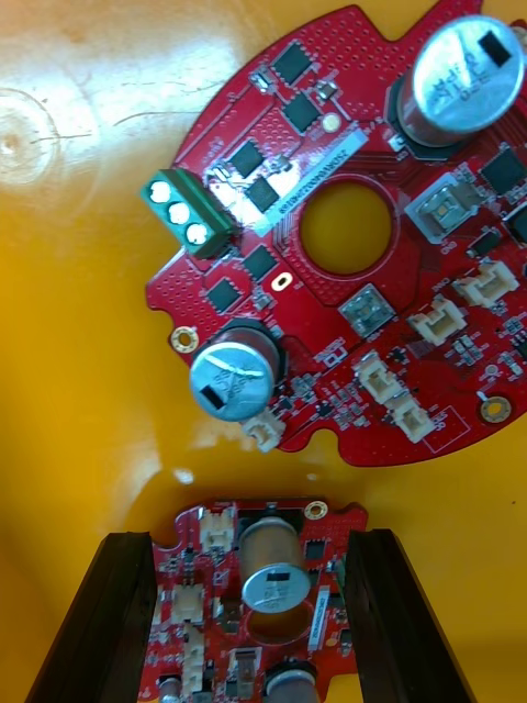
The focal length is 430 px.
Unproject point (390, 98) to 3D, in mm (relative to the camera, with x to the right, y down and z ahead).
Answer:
(26, -46, 80)

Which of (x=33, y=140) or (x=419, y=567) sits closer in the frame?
(x=33, y=140)

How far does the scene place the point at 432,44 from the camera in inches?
2.51

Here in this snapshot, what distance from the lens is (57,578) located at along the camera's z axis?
135mm

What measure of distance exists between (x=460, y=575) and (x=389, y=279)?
0.097 metres

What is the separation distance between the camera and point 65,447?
0.118m

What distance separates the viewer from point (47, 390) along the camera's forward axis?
112 millimetres

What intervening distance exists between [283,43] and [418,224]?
0.043 meters

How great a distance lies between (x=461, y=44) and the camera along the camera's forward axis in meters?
0.063

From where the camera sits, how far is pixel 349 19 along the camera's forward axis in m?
0.079

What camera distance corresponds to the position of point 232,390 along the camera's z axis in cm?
8.1

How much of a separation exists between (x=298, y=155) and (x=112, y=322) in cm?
5.7

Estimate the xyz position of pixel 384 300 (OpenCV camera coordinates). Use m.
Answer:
(0.027, -0.008, 0.089)

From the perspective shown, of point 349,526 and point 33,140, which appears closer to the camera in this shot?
point 33,140

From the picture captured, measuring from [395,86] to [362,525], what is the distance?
0.105 meters

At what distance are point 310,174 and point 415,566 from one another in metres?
0.114

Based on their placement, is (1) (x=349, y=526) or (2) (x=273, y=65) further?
(1) (x=349, y=526)

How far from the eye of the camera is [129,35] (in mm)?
84

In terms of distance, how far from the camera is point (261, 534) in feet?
0.347

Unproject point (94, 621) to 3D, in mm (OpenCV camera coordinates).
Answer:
(-29, 52, 79)

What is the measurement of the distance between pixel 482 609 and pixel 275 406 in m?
0.101
